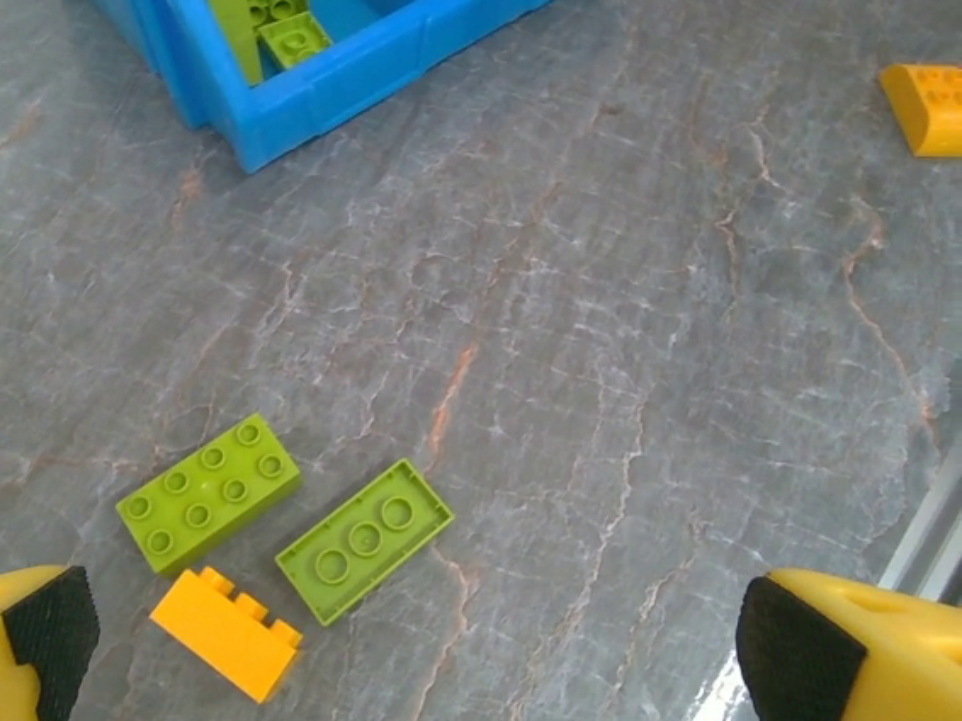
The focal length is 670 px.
- Panning a tight window horizontally from the three-stud olive-green plastic brick near [364, 538] toward the eight-stud olive-green plastic brick near [209, 490]: is that a pan to the right or left?
- Left.
- After rotating the image 360 degrees, does the eight-stud olive-green plastic brick near [209, 490] appear to the left of the three-stud olive-green plastic brick near [364, 538]?
- Yes.
- Suppose the gripper picks items starting from the bottom of the frame and working up. Which of the small orange plastic brick near [226, 631] or the eight-stud olive-green plastic brick near [209, 490] does it pick first?
- The small orange plastic brick.
